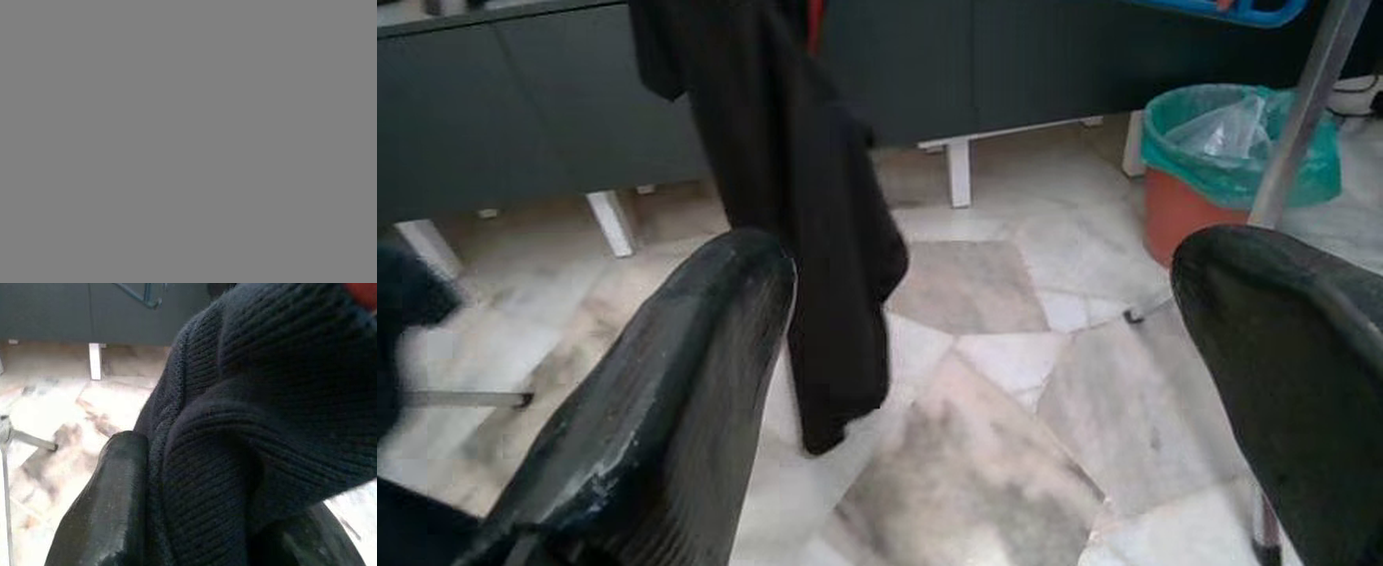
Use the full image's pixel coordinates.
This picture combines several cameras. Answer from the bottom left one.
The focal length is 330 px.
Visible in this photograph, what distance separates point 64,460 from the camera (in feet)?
3.057

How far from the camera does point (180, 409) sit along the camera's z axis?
0.073 m

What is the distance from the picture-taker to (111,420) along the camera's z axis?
1.068 meters

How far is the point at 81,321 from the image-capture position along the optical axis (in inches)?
38.20

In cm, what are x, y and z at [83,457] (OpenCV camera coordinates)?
(-30.9, 9.7, 95.1)

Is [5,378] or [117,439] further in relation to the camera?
[5,378]

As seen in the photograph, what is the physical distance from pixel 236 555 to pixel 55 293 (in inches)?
39.57

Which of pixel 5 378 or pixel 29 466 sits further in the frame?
pixel 5 378

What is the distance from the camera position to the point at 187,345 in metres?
0.075

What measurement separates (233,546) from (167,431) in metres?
0.027

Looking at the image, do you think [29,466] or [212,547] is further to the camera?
[29,466]

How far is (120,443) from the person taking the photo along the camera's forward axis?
0.079 m

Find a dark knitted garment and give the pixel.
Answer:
(285, 400)

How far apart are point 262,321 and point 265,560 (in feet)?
0.139

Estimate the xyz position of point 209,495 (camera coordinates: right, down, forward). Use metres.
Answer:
(0.004, 0.013, 0.058)

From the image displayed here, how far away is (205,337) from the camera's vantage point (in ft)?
0.230

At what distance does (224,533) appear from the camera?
0.058 m

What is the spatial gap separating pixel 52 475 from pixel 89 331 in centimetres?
44.6
